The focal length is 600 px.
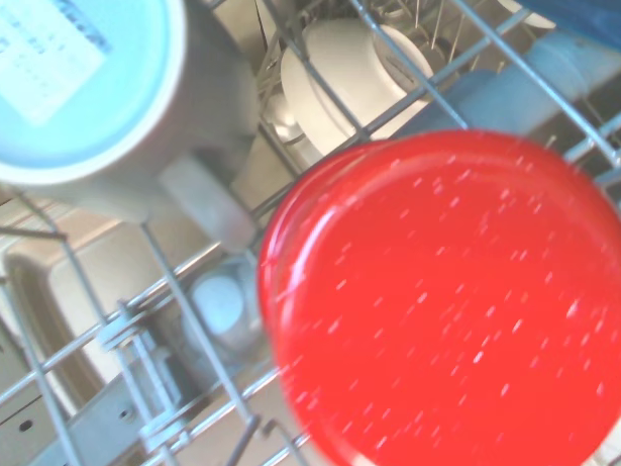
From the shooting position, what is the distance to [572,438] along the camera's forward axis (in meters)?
0.124

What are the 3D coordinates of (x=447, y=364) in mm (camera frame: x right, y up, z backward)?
(28, -27, -125)

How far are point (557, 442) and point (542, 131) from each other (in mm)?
154

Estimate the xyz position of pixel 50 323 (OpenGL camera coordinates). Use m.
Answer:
(-0.209, -0.073, -0.494)

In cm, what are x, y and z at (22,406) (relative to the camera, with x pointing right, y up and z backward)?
(-20.8, -12.6, -44.5)

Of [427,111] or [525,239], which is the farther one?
[427,111]

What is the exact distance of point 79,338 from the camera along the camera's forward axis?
0.243 metres

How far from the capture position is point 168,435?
0.217 m

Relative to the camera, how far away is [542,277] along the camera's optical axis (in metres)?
0.124

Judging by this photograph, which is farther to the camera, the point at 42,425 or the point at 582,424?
the point at 42,425

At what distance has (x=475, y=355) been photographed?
0.125m

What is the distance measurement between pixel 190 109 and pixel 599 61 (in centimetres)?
16.1

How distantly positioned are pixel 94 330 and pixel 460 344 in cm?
16.6

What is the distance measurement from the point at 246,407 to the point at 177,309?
55mm

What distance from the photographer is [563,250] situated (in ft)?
0.406

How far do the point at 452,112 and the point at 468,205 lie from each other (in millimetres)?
124

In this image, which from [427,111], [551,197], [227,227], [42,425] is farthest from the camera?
[42,425]

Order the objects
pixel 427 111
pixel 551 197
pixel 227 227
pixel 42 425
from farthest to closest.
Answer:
pixel 42 425 > pixel 427 111 > pixel 227 227 > pixel 551 197

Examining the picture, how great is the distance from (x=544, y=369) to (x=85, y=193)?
12.5cm

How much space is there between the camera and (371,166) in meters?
0.125

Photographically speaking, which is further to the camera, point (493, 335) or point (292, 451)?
point (292, 451)

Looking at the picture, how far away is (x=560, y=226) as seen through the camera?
12.3cm

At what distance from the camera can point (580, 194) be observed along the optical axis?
124 mm
